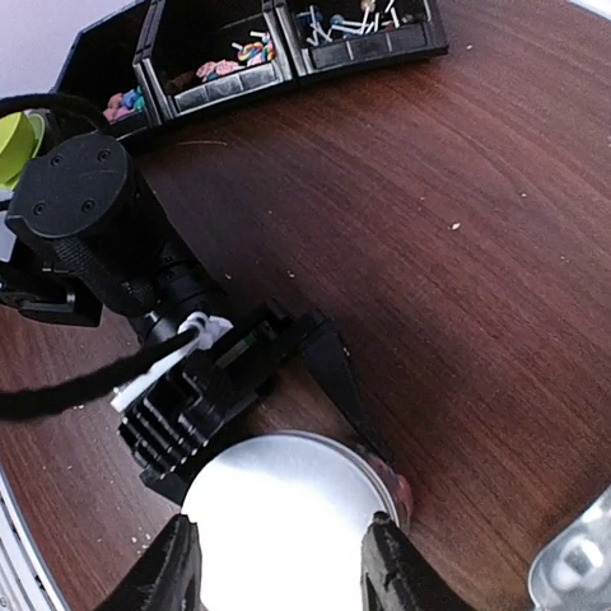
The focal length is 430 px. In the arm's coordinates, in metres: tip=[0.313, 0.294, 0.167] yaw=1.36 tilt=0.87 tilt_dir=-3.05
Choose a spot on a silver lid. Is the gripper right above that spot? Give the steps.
Silver lid: pixel (284, 503)
Spot straight below the gripper: (331, 513)
Error right in the image ≈ -0.017 m
Error up in the image ≈ 0.004 m
Image right, in the arm's axes = (cos(yaw), sin(yaw)) = (cos(1.36), sin(1.36)) = (0.209, 0.978)
Image up, in the arm's axes = (-sin(yaw), cos(yaw)) = (-0.978, 0.209)
Move = error right * image right + error up * image up = -0.017 * (0.209, 0.978) + 0.004 * (-0.978, 0.209) = (-0.007, -0.016) m
Target = tip + move = (0.313, 0.294) + (-0.007, -0.016) = (0.306, 0.278) m
Distance to move = sqrt((-0.007)^2 + (-0.016)^2) = 0.017 m
Lined up (within 0.02 m)? 0.017 < 0.02, so yes
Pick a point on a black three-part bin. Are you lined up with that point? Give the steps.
Black three-part bin: pixel (152, 47)
Spot straight below the gripper: (331, 513)
Error right in the image ≈ -0.130 m
Error up in the image ≈ 0.343 m
Image right, in the arm's axes = (cos(yaw), sin(yaw)) = (cos(1.36), sin(1.36)) = (0.209, 0.978)
Image up, in the arm's axes = (-sin(yaw), cos(yaw)) = (-0.978, 0.209)
Move = error right * image right + error up * image up = -0.130 * (0.209, 0.978) + 0.343 * (-0.978, 0.209) = (-0.363, -0.055) m
Target = tip + move = (0.313, 0.294) + (-0.363, -0.055) = (-0.050, 0.239) m
Distance to move = sqrt((-0.363)^2 + (-0.055)^2) = 0.367 m
Lined up (within 0.02 m)? 0.367 >= 0.02, so no
